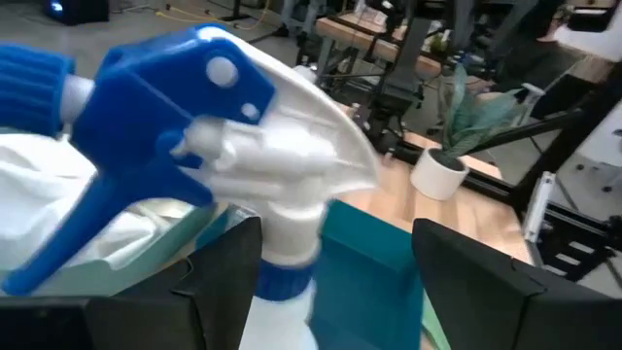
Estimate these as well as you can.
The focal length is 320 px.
Work out how far the small teal bin at (365, 319) is from the camera's viewpoint.
(A) 83.7 cm
(B) 17.9 cm
(C) 8.3 cm
(D) 38.7 cm
D

Sideways distance, fingertips to the small teal bin at (365, 319)?
(A) 5.4 cm right
(B) 5.4 cm left
A

wrist view, fingers at the small teal bin at (365, 319), up or down?
(A) up
(B) down
B

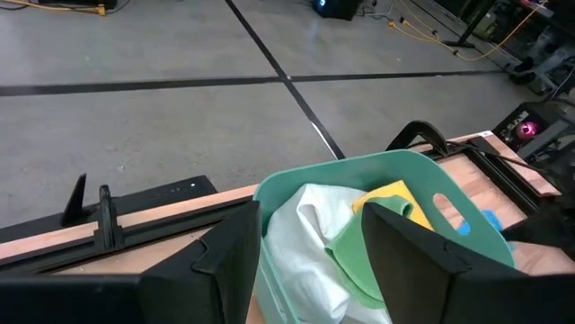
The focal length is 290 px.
Work out how far the light-green cloth at (346, 250) is from the camera's viewpoint.
(A) 28.5 cm
(B) 6.9 cm
(C) 3.4 cm
(D) 14.0 cm
A

Sideways distance, fingertips to the yellow cloth at (398, 189)?
(A) 13.1 cm right
(B) 13.1 cm left
A

wrist view, fingers at the white cloth at (310, 219), up or down?
(A) up
(B) down
B

